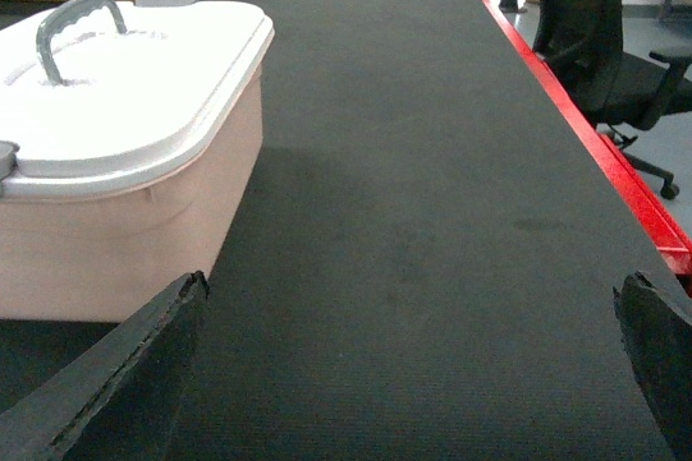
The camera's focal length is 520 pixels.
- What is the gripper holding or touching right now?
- Nothing
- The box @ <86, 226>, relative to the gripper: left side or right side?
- left
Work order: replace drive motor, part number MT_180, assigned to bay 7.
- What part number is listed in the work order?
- MT_180
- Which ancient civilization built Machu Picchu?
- The Inca
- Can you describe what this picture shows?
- A pale pinkish container with a white lid and a grey handle sits on a dark conveyor-like surface with a red edge, with a black office chair beyond it and two dark gripper fingers in the foreground.
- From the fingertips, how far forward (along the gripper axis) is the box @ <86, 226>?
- 15.7 cm
